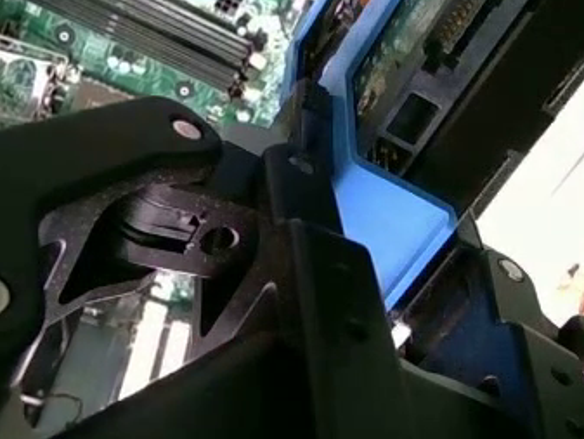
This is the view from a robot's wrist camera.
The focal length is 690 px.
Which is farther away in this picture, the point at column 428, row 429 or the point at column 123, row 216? The point at column 123, row 216
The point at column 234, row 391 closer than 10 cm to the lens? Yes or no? Yes
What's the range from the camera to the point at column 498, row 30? 12.1 cm
